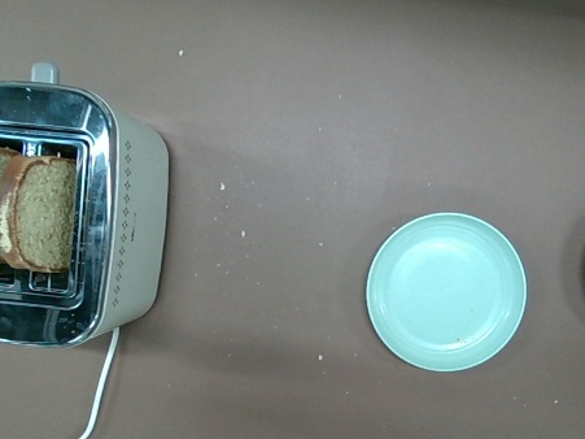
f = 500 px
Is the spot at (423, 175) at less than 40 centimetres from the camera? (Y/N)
N
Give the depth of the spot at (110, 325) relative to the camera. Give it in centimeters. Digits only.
52.6
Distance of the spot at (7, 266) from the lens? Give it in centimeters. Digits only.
49.8
